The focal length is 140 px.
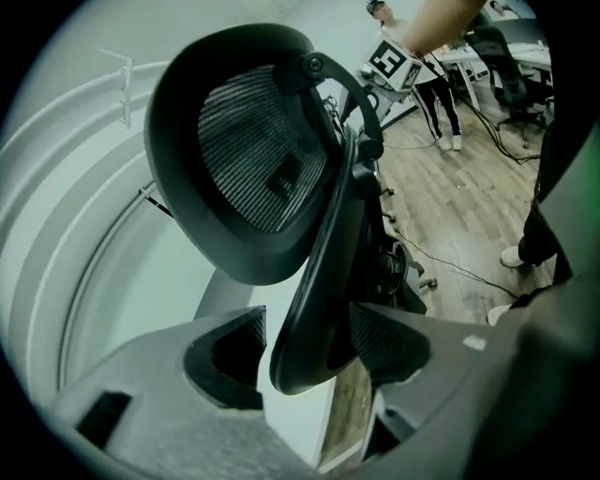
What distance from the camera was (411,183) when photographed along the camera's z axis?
3.781 ft

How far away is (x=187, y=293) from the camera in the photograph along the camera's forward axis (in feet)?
2.371

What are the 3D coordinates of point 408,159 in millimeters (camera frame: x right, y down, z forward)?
(1249, -929, 1305)

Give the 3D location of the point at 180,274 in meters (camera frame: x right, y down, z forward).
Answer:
(-0.781, 0.229, 0.734)

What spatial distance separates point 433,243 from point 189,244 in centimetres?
170.5

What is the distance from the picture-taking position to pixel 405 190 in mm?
1174

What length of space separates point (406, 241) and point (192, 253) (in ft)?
5.180

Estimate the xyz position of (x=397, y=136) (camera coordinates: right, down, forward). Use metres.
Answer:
(1.464, -1.581, 1.654)

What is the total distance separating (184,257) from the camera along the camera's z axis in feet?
2.568

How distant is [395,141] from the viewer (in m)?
1.635

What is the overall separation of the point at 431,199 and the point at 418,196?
131mm

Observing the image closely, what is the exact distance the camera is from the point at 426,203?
3.106 ft

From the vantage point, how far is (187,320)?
0.663 m

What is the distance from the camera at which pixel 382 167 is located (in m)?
1.586

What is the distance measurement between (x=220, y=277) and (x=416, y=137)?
257.6 cm

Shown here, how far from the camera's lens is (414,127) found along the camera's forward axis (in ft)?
4.668
